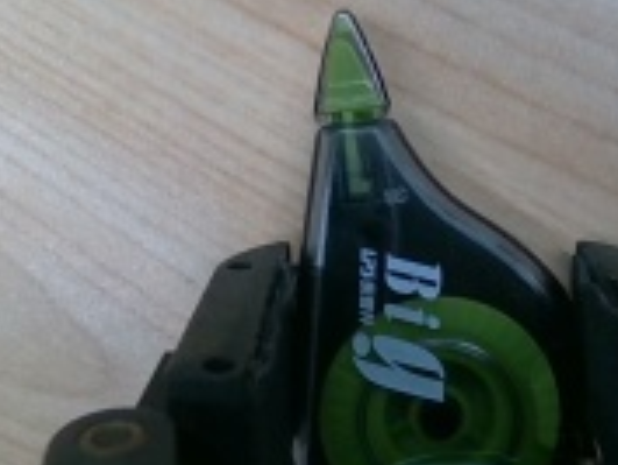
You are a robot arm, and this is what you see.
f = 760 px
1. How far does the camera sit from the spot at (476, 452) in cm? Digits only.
8.3
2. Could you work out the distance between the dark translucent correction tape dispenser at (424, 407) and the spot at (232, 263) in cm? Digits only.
3.2
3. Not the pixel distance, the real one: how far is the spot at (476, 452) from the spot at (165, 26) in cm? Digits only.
7.0
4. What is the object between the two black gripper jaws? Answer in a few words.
A correction tape dispenser
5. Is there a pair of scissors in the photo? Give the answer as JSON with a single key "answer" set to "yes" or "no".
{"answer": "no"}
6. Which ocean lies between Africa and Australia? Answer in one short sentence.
The Indian Ocean lies between Africa and Australia.
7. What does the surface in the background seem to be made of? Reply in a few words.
Light-coloured wood
